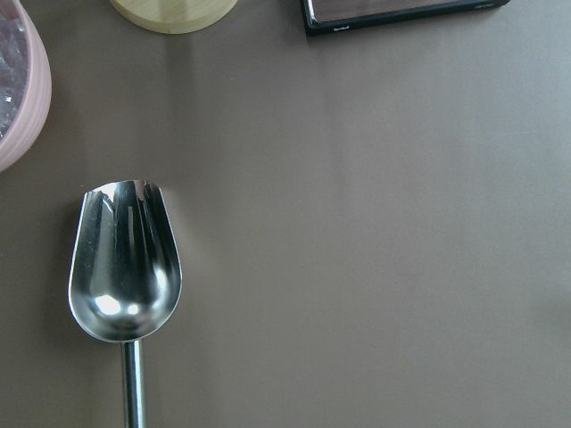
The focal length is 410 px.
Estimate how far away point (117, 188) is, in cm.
38.6
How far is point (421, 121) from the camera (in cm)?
41.0
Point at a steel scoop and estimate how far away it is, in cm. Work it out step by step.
Location: (125, 267)
Edge pixels: (68, 294), (175, 310)
Apparent size = √((175 - 68)² + (310 - 294)²) = 108 px
Physical size ≈ 9.1 cm
Distance = focal length · physical size / apparent size = 410 · 9.1 / 108 = 34.5 cm
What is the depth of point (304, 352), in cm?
39.8
